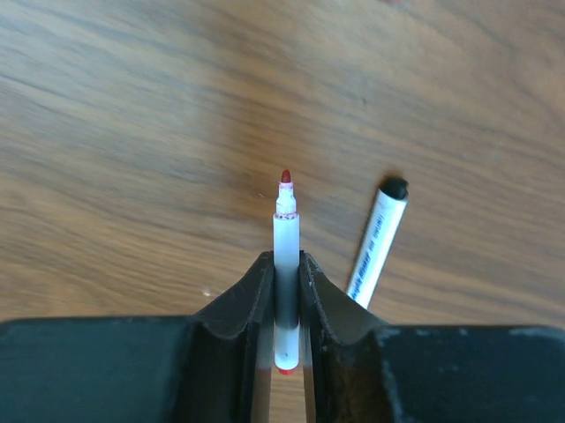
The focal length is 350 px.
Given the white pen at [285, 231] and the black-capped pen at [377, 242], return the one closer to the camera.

white pen

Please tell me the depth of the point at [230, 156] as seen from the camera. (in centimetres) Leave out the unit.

15.0

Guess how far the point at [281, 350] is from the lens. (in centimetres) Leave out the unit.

13.5

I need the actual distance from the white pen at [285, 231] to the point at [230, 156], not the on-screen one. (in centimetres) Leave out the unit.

4.9

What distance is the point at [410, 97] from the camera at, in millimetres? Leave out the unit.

143

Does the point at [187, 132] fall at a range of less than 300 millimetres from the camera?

yes

